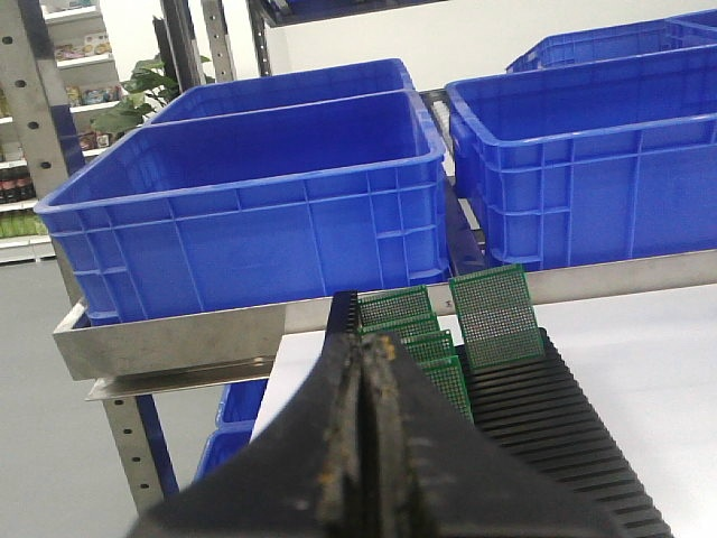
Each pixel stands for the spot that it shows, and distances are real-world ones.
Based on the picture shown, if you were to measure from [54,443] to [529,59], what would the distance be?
205.9 cm

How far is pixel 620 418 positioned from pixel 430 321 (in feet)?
0.514

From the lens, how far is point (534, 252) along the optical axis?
58.5 centimetres

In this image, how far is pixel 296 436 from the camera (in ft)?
0.254

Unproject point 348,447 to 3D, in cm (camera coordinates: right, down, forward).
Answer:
(-0.2, 3.1, 8.5)

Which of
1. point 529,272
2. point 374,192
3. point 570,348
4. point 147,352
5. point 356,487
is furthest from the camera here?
point 147,352

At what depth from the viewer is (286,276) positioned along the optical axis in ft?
1.953

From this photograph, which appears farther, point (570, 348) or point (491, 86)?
point (491, 86)

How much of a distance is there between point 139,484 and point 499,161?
0.708 meters

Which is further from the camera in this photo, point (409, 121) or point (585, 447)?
point (409, 121)

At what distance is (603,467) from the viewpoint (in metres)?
0.317

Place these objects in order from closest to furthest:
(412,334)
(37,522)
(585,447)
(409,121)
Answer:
(585,447)
(412,334)
(409,121)
(37,522)

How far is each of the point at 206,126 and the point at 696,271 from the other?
2.167ft

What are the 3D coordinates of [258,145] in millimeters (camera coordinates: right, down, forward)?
(-154, -150, 834)

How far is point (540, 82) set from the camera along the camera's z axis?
797 mm

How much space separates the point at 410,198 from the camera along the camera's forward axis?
1.812ft

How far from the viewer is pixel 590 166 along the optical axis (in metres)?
0.540

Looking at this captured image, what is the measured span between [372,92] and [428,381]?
1044 millimetres

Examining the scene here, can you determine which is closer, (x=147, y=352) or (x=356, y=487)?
(x=356, y=487)

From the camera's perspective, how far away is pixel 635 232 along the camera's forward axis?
0.575m

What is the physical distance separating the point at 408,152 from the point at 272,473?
2.563 ft

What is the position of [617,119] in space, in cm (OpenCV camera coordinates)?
(38.2, -18.4, 81.8)

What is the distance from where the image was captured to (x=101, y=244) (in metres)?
0.568
